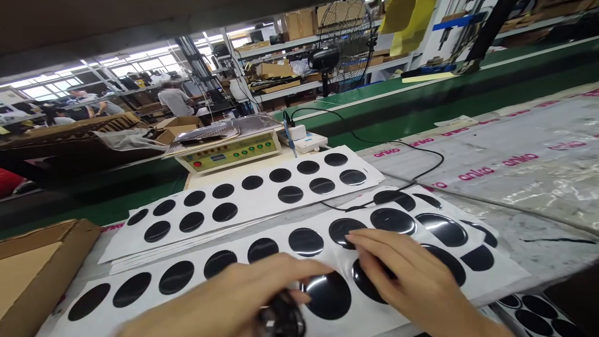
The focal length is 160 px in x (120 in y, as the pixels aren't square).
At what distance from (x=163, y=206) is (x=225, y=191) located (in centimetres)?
14.9

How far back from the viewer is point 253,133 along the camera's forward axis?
0.386 meters

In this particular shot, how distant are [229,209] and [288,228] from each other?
0.128m

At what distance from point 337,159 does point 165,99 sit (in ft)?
11.117

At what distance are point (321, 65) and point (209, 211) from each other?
1.349m

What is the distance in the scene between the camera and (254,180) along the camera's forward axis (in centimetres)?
34.5

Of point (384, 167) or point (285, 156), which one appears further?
point (285, 156)

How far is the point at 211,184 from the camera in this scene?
35.6 centimetres

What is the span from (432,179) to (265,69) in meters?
1.987

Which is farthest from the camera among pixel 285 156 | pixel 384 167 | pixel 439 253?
pixel 285 156

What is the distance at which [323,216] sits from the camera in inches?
10.69

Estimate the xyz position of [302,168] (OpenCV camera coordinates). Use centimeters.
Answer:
(0.5, 0.1, 35.9)

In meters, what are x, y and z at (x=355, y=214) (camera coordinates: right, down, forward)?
(0.089, 0.099, 0.268)

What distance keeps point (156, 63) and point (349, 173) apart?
27.887 ft

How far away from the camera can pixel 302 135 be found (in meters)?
0.452

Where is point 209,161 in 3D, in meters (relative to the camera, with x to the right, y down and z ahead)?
(-0.239, -0.023, 0.393)

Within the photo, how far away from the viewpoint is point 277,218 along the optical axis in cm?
28.9

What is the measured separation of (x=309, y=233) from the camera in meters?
0.238

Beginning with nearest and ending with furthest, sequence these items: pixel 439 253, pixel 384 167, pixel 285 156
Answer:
pixel 439 253
pixel 384 167
pixel 285 156

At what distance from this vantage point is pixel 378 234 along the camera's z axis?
7.05 inches

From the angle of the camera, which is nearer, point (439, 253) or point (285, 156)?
point (439, 253)

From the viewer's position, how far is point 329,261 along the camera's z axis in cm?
20.9
